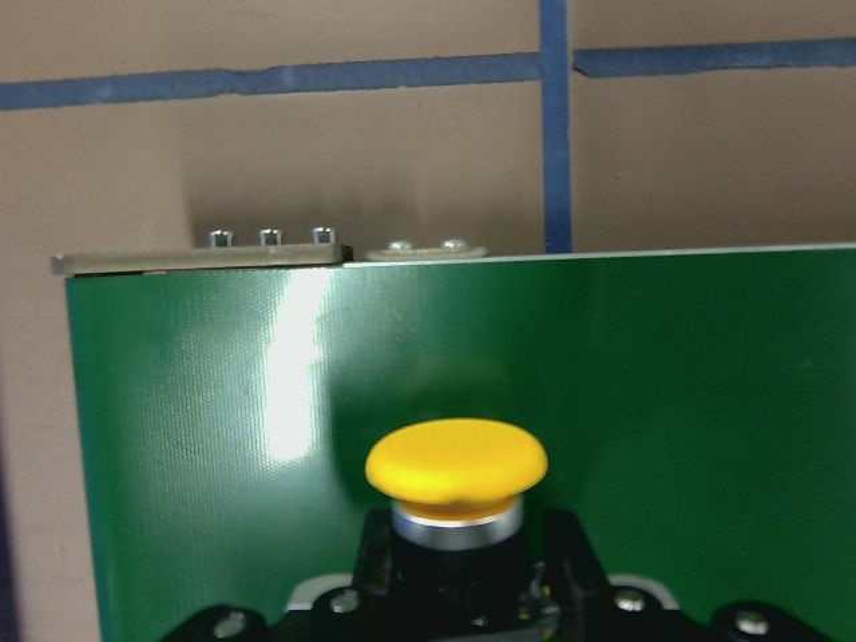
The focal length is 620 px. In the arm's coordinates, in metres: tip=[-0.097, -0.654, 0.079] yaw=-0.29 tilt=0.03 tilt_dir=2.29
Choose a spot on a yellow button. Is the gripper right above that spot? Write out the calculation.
Yellow button: pixel (456, 463)
Going straight down, the gripper lands at: (479, 545)
Error right in the picture ~ -0.006 m
Error up in the picture ~ 0.026 m
Picture right, in the arm's axes = (cos(yaw), sin(yaw)) = (cos(-0.29), sin(-0.29)) = (0.958, -0.286)
Picture up, in the arm's axes = (-sin(yaw), cos(yaw)) = (0.286, 0.958)
Move = error right * picture right + error up * picture up = -0.006 * (0.958, -0.286) + 0.026 * (0.286, 0.958) = (0.002, 0.027) m
Goal = tip + move = (-0.097, -0.654) + (0.002, 0.027) = (-0.095, -0.627) m
Distance to move = sqrt(0.002**2 + 0.027**2) = 0.027 m
Lined up (within 0.02 m)? 0.027 >= 0.02, so no
